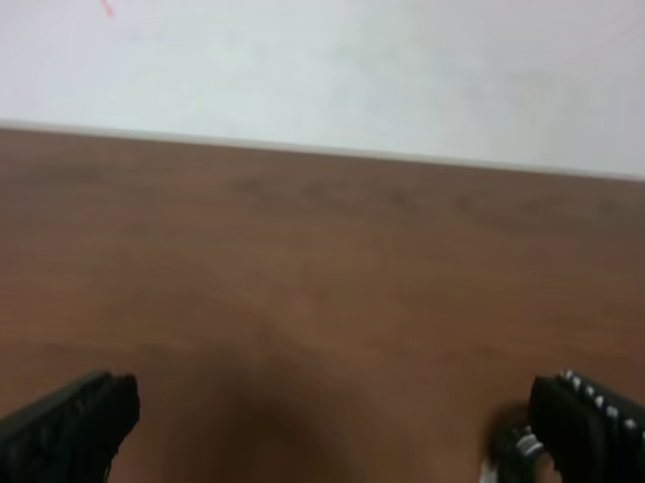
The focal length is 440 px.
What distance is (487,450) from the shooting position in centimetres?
33.9

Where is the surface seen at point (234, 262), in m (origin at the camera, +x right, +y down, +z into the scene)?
(-0.092, 0.022, 0.463)

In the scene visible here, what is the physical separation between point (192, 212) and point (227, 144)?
0.542 ft

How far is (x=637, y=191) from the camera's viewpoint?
692mm

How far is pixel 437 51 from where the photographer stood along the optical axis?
22.37 inches

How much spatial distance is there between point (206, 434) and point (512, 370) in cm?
27.4

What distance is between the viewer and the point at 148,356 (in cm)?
36.9

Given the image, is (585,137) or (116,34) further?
(585,137)

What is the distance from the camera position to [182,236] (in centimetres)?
48.4

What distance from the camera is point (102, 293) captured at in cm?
41.3

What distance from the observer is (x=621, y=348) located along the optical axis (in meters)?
0.436

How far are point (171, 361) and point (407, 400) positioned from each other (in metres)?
0.201

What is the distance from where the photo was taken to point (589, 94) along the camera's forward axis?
2.020 feet

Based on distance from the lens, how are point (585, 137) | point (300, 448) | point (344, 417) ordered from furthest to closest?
point (585, 137)
point (344, 417)
point (300, 448)

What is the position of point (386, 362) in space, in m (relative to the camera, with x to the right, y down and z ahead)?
(0.058, 0.109, 0.391)

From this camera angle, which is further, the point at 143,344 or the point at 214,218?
the point at 214,218

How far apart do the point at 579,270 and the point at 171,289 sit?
471mm
